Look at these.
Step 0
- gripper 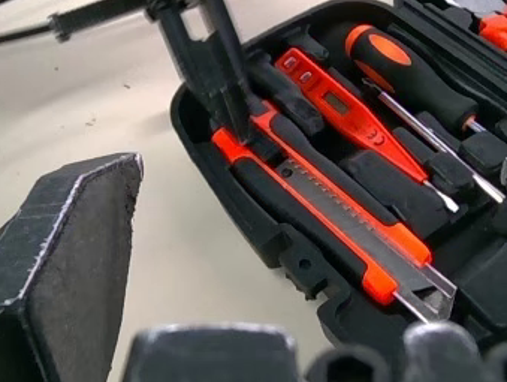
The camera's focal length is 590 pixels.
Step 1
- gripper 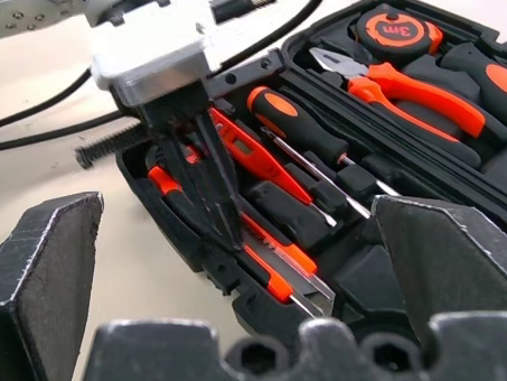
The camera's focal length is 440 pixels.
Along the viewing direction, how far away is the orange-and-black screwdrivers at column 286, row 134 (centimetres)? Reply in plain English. It's about 30.0 centimetres away.
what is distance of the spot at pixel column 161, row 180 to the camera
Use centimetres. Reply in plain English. Roughly 27.0 centimetres from the viewpoint.
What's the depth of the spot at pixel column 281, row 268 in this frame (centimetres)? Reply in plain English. Somewhere near 23.8 centimetres.
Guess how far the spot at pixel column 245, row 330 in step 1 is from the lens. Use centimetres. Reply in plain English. It's 22.2 centimetres away.
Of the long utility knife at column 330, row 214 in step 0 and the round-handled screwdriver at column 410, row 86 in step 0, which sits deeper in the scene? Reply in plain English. The round-handled screwdriver is the more distant one.
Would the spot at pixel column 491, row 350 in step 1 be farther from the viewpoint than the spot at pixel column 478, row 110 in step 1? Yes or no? No.
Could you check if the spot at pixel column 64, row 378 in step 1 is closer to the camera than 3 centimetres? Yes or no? No.
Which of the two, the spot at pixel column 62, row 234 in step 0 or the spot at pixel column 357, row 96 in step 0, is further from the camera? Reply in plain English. My answer is the spot at pixel column 357, row 96 in step 0.
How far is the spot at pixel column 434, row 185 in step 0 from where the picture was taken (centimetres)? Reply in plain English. 25.5 centimetres or so.
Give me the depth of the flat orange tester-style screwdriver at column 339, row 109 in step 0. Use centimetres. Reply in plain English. The flat orange tester-style screwdriver at column 339, row 109 in step 0 sits about 28.7 centimetres away.
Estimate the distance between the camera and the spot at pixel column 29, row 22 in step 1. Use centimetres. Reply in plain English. I'd estimate 23.0 centimetres.
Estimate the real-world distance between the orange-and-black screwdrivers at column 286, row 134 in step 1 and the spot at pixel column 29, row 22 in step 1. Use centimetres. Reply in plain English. Straight line: 16.7 centimetres.
